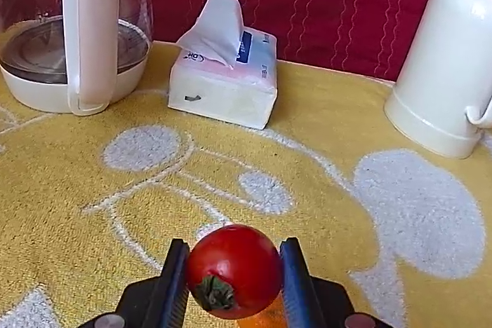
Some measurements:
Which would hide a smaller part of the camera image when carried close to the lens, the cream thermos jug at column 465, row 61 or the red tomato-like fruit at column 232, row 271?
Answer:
The red tomato-like fruit
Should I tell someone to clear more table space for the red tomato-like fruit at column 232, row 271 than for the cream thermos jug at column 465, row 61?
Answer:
No
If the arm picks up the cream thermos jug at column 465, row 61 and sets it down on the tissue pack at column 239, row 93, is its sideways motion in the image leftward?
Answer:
Yes
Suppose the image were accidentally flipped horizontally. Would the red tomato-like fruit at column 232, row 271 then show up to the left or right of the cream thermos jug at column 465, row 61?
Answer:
Right
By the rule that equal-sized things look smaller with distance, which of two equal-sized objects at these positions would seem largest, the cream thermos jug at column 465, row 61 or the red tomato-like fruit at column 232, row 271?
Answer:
The red tomato-like fruit
